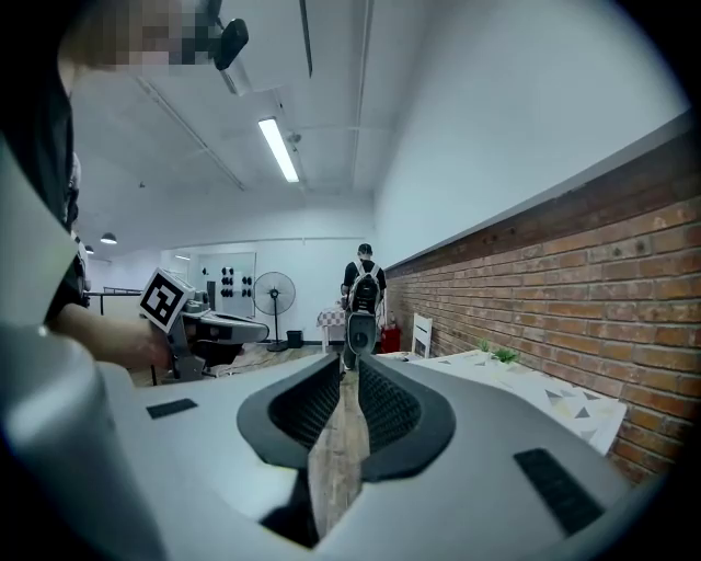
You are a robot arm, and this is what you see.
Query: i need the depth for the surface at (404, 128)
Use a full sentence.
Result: The camera's distance to the surface at (404, 128) comes out to 4.4 ft.
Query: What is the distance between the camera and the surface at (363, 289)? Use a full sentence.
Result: The camera is separated from the surface at (363, 289) by 5.8 ft.
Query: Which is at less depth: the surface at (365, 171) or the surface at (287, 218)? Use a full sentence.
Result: Comparing the surface at (365, 171) with the surface at (287, 218), the nearer to the camera is the surface at (365, 171).
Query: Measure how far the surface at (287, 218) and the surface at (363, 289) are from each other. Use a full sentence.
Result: The straight-line distance between the surface at (287, 218) and the surface at (363, 289) is 8.1 ft.
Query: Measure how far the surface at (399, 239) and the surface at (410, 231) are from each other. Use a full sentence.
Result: Going straight from the surface at (399, 239) to the surface at (410, 231) covers 1.1 ft.
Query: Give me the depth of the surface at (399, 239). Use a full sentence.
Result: The image puts the surface at (399, 239) at a depth of 6.2 ft.
